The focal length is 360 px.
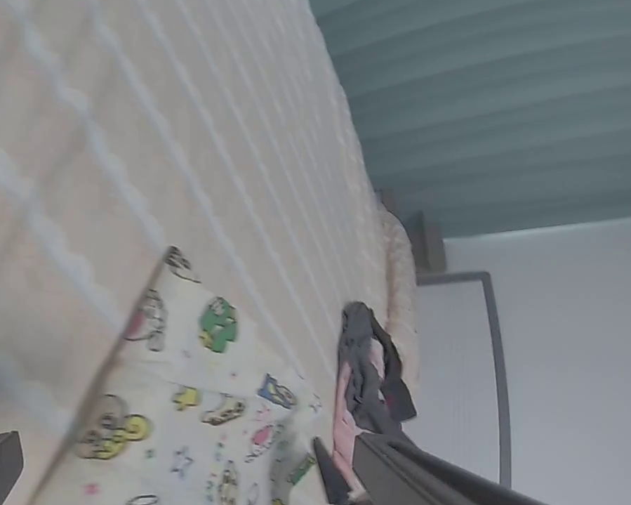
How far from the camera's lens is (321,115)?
878 mm

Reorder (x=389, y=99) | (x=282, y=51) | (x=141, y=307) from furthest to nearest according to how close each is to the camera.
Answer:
(x=389, y=99) > (x=282, y=51) > (x=141, y=307)

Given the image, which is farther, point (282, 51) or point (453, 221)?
point (453, 221)

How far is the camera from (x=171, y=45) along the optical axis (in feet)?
1.030

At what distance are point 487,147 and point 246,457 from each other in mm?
1740

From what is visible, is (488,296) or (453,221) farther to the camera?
(453,221)

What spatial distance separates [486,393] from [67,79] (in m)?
1.606

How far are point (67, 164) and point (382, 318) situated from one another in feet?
3.738

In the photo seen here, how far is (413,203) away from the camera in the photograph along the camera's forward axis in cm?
203.2

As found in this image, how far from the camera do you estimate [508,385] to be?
4.556 feet

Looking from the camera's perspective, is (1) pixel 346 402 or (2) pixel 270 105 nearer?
(2) pixel 270 105

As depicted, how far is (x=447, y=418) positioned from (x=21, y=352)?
150.5cm

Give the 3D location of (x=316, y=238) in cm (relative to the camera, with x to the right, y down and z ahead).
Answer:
(0.3, -2.5, 67.4)

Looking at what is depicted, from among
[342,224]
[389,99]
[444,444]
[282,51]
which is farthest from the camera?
[389,99]

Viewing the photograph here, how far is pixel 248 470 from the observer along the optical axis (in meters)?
0.304

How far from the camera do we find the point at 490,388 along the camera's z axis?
1.401 metres

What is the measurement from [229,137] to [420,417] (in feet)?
4.467

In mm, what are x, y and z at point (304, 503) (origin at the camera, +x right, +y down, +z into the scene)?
(8, 394, 516)

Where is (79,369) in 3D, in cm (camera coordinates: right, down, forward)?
(-13.5, 7.1, 17.7)

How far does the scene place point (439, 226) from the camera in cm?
207.7

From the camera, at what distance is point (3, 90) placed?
0.143 meters

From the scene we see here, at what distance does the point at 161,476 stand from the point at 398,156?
176.3 cm

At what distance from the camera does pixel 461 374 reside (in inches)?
58.40
